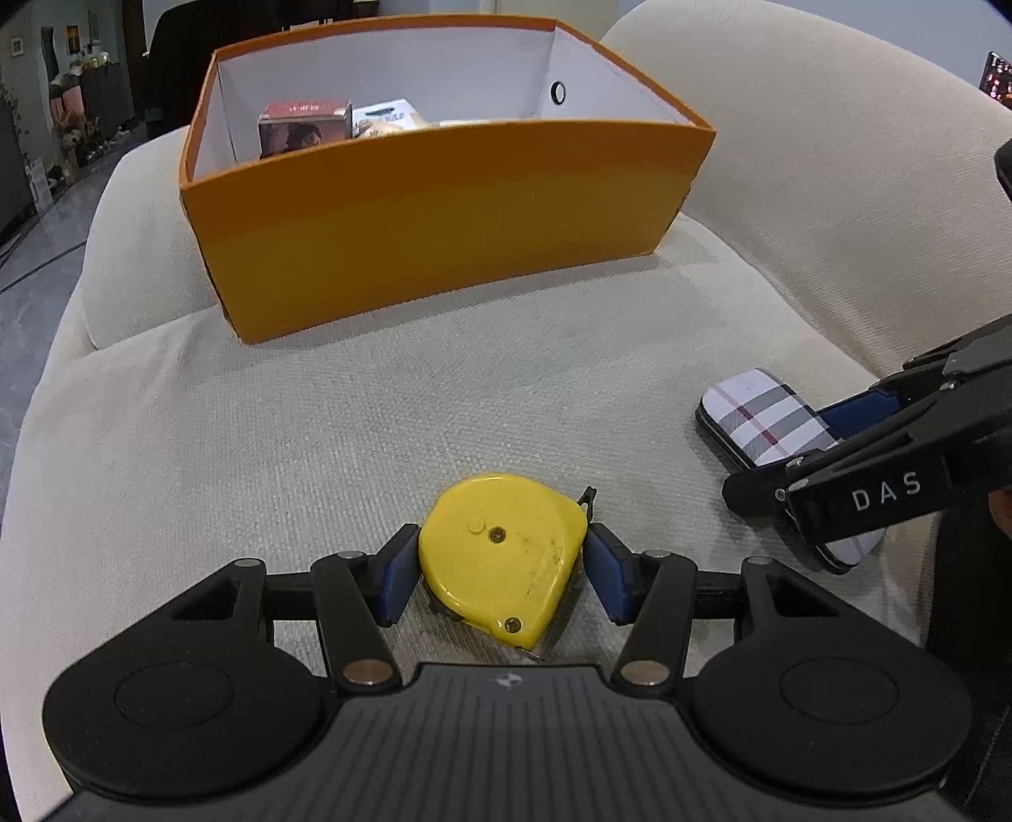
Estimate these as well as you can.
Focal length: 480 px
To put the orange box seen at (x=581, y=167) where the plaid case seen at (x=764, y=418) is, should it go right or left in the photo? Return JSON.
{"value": "right"}
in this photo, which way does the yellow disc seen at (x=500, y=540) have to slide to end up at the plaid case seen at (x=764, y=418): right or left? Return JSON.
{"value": "right"}
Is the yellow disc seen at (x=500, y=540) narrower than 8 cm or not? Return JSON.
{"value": true}
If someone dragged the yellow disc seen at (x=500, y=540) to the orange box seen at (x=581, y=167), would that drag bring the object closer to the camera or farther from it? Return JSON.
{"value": "farther"}
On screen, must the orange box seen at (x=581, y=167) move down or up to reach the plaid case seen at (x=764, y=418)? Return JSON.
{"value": "down"}
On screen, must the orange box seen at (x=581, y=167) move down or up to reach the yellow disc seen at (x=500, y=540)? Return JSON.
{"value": "down"}
